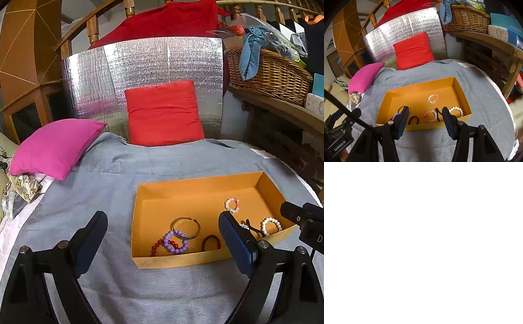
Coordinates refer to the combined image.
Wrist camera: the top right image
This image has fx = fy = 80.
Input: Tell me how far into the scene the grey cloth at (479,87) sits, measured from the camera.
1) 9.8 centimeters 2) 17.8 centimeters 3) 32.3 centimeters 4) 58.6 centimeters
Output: 3) 32.3 centimeters
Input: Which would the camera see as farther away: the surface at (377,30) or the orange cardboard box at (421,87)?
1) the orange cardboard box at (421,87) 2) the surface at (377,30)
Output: 2) the surface at (377,30)
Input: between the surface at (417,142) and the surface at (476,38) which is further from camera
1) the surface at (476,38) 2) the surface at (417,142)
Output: 1) the surface at (476,38)
